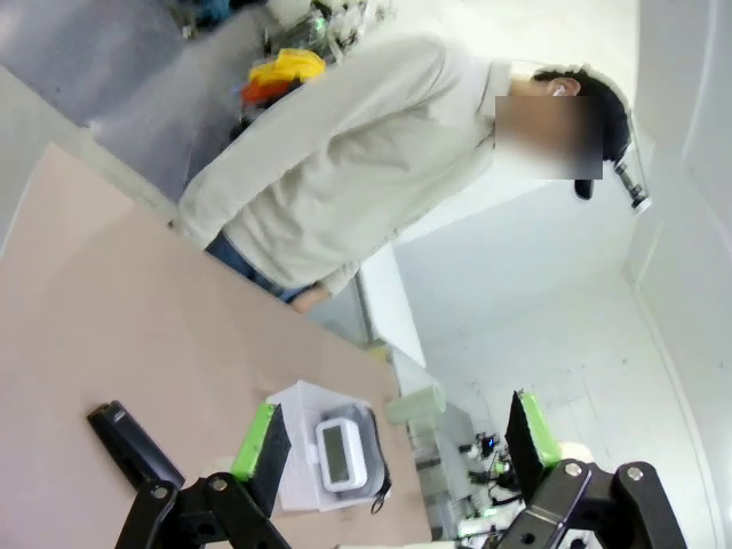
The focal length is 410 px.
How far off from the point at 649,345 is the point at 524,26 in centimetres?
258.8

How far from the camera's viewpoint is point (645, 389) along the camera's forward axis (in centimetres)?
268.0

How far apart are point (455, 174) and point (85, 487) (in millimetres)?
764

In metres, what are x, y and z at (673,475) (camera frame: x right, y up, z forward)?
(2.259, -1.352, 2.338)

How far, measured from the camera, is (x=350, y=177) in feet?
2.34

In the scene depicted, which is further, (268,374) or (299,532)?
(268,374)

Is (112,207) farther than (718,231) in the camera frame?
No

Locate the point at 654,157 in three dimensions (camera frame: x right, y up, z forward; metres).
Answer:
(1.972, 0.976, 2.327)

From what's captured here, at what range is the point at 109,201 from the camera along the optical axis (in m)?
0.48

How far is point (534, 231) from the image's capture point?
105.67 inches

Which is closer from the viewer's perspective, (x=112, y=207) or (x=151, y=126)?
(x=112, y=207)

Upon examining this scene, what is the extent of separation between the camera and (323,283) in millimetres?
944

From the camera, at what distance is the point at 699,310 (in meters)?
2.24

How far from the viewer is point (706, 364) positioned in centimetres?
222.9

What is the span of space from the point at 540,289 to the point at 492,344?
1.932 ft

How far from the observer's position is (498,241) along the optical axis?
8.924ft

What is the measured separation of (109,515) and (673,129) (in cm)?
308.5
